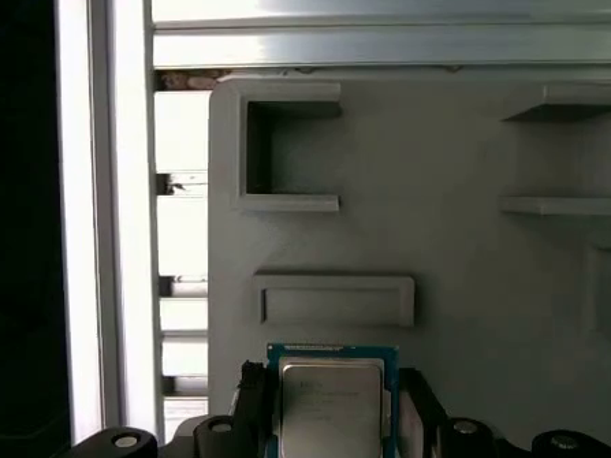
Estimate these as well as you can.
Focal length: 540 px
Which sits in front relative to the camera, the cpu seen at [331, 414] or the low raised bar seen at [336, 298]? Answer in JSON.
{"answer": "cpu"}
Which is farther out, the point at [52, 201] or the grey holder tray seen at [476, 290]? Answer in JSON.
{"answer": "point at [52, 201]"}
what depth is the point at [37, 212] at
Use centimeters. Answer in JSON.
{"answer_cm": 105.6}
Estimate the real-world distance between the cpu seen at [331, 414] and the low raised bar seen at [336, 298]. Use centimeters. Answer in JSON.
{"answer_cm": 4.8}
